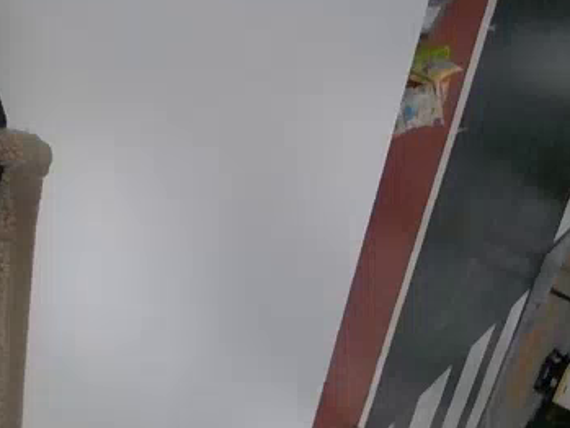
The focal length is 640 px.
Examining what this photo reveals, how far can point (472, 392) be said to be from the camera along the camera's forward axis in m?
6.298

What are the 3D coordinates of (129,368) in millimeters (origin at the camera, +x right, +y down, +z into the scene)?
(-110, 108, 457)

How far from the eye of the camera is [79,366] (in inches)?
16.28

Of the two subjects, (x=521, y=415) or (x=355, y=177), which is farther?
(x=521, y=415)

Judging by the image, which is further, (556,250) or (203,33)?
(556,250)

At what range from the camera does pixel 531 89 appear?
157.97 inches

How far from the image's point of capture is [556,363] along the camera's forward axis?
9.262 meters

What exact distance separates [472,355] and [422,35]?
404.1cm

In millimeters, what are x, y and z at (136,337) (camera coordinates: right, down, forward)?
(-103, 85, 447)

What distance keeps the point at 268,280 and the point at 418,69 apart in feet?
5.413

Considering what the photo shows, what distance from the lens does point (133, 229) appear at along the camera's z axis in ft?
1.305

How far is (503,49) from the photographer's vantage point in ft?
10.915

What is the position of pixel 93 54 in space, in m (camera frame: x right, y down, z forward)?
(-0.098, -0.082, 0.316)

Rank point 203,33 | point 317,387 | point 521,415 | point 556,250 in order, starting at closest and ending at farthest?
point 203,33, point 317,387, point 556,250, point 521,415

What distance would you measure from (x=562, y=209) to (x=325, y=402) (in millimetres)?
4013

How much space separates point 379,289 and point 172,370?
282.2 centimetres

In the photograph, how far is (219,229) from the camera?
18.55 inches

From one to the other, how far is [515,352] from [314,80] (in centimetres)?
719.0

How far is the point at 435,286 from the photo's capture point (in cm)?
400.5

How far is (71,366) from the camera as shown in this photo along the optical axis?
408 mm

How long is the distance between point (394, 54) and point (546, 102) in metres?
4.184

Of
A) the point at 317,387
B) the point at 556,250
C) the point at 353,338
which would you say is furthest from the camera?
the point at 556,250

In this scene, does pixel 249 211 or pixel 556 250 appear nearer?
pixel 249 211
